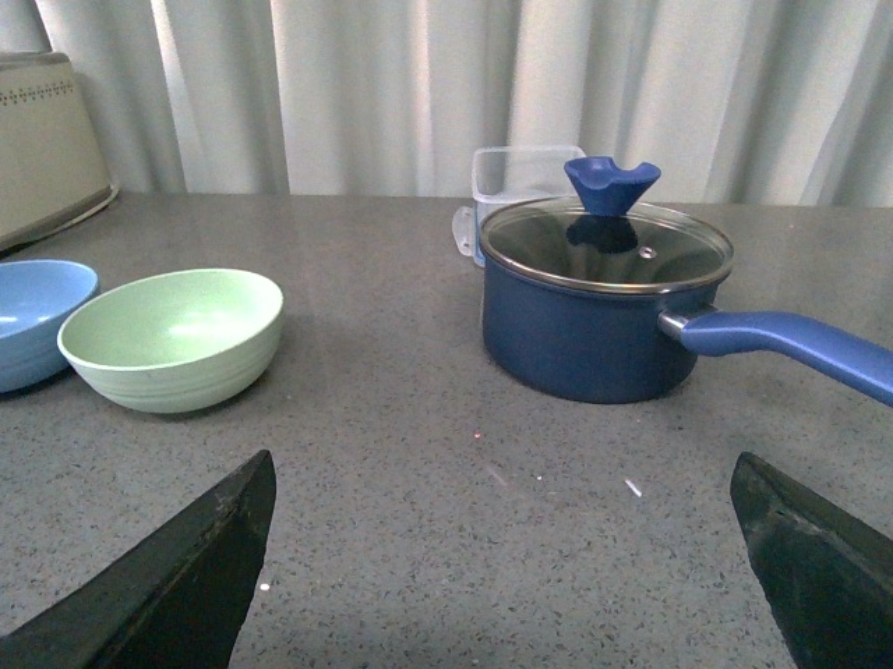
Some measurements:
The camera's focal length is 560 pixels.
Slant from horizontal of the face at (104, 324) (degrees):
67
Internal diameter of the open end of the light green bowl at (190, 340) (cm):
12.7
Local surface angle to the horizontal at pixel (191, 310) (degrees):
65
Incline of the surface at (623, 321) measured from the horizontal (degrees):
86
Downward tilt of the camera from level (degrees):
30
